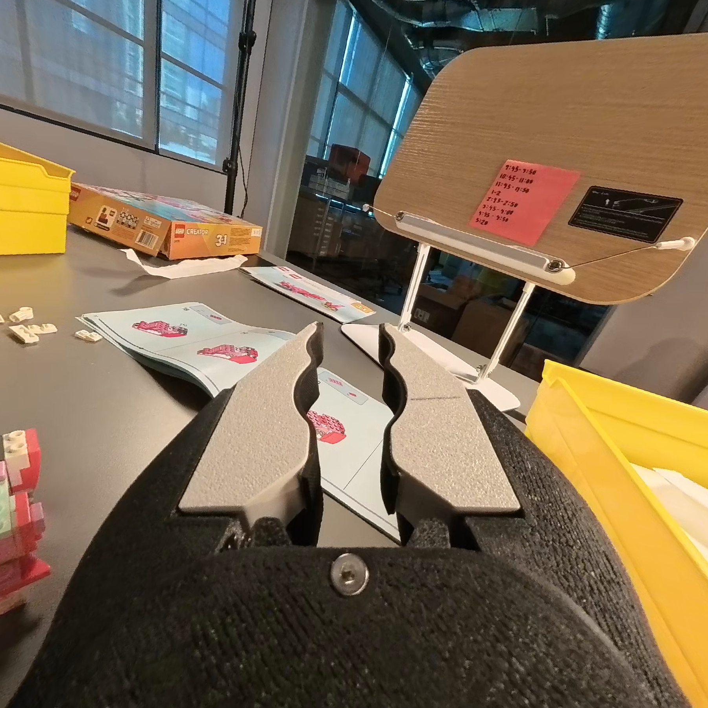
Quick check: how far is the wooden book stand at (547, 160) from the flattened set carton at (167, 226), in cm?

Estimated: 50.0 cm.

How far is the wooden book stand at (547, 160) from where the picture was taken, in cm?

32.9 cm or so.

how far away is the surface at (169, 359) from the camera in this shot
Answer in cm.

Maybe 25.1 cm.

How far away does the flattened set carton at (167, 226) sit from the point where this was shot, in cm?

47.3 cm.

